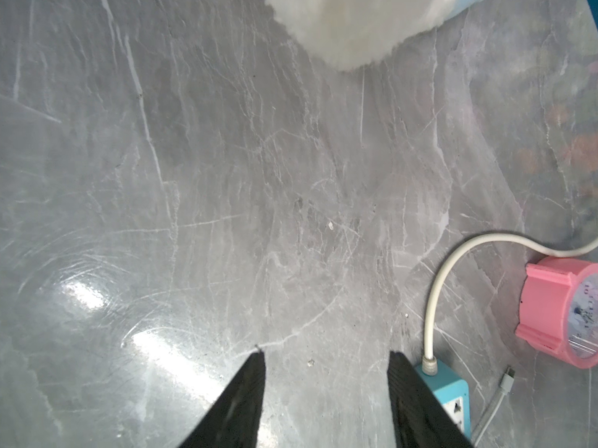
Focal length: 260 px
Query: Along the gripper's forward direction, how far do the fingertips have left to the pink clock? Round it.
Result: Approximately 13 centimetres.
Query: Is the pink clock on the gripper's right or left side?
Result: My answer: right.
